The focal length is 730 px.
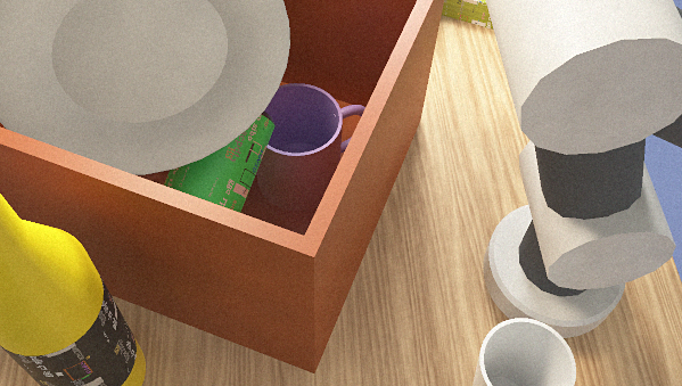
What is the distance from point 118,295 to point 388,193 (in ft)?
0.882

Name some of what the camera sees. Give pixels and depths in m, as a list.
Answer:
- cup [520, 375]: 0.616 m
- plate [134, 44]: 0.603 m
- bottle [38, 295]: 0.442 m
- mug [302, 132]: 0.740 m

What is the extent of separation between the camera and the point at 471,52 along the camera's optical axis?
83.9cm

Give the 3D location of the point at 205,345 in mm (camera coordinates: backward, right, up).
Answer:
(-645, -118, -133)

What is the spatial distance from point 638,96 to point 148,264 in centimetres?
37.4

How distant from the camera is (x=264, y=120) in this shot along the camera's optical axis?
1.964ft

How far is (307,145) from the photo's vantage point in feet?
2.473

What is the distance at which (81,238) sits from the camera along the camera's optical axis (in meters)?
0.575

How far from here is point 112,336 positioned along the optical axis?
532 millimetres

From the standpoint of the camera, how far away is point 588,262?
1.791 feet

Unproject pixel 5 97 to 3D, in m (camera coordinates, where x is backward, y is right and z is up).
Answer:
(-0.565, -0.257, 0.073)

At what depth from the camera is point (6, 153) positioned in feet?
1.621

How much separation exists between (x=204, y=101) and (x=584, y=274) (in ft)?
1.083

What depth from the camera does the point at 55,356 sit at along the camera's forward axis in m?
0.490
